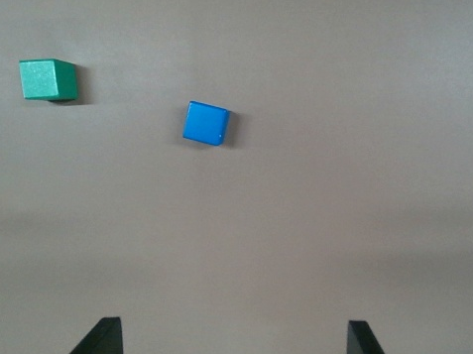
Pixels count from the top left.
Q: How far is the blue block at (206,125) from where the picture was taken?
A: 50.5 centimetres
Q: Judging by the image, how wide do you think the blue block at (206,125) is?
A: 5.5 centimetres
